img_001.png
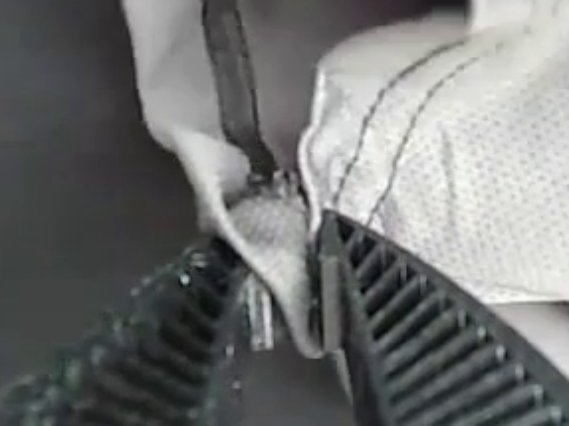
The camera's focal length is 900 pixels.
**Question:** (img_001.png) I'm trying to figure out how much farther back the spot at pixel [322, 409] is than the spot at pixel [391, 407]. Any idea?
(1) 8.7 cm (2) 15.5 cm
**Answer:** 1

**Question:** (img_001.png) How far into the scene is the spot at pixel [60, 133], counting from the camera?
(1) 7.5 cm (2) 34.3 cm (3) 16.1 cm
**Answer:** 3

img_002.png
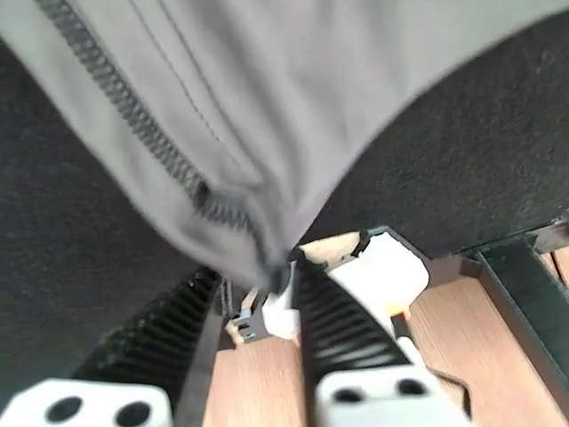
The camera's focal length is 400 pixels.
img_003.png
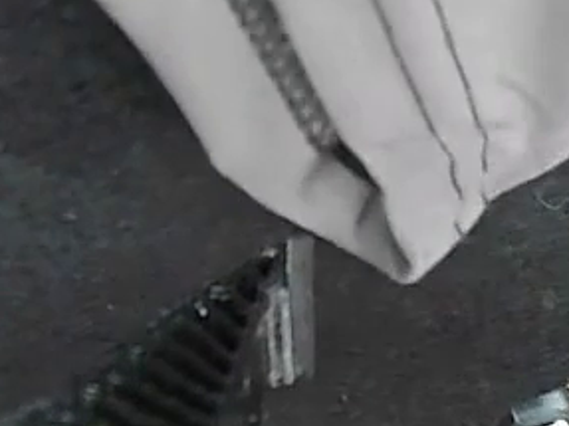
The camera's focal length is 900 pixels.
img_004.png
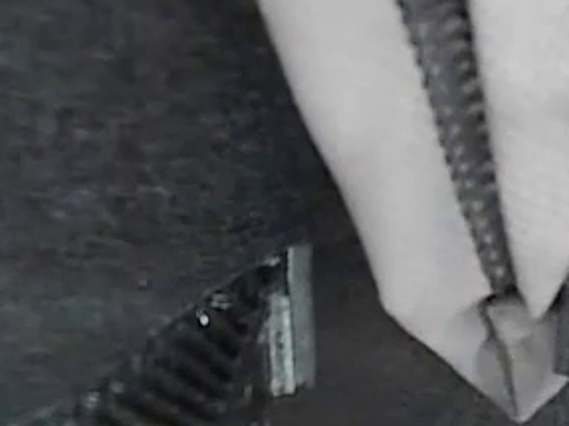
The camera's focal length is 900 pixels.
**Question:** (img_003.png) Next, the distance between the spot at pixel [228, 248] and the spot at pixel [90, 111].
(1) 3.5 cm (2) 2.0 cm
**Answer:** 1

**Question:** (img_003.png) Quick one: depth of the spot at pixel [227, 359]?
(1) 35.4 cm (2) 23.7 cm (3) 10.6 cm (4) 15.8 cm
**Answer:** 3

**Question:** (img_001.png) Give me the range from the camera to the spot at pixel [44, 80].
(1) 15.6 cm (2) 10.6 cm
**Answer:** 1

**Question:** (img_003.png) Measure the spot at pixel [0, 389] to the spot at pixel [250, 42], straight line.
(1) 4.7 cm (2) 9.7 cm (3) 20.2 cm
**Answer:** 2

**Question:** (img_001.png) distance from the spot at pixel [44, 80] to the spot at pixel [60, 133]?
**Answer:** 1.0 cm

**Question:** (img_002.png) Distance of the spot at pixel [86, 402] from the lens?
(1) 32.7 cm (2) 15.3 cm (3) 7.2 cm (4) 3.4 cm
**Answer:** 3

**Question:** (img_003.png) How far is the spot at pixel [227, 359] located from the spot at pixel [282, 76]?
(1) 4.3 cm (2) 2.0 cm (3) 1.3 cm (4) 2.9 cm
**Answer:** 1

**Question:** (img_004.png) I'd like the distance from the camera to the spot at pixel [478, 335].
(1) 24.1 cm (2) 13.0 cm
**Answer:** 2

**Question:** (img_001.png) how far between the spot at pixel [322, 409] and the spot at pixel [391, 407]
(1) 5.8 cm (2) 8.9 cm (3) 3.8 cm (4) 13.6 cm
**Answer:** 2

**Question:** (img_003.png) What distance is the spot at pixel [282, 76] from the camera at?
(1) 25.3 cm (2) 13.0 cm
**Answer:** 2

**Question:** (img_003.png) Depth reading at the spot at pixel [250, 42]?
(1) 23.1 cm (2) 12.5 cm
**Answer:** 2

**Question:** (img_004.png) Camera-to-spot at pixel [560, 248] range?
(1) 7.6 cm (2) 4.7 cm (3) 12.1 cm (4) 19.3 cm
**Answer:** 3

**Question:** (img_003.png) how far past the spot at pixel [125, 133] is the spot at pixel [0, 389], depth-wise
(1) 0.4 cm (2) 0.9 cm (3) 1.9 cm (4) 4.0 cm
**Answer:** 4

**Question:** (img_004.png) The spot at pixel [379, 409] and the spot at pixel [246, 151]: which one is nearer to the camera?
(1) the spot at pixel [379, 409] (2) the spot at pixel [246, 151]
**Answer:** 2

